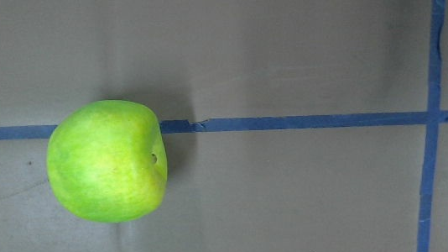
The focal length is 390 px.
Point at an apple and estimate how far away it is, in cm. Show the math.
Location: (106, 162)
Edges: (106, 100), (106, 222)
Apparent size = 222 − 100 = 122 px
Physical size ≈ 7.7 cm
Distance = focal length × physical size ÷ apparent size = 390 × 7.7 ÷ 122 = 24.6 cm
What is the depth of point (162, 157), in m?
0.271
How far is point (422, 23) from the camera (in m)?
0.290
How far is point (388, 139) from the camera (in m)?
0.306
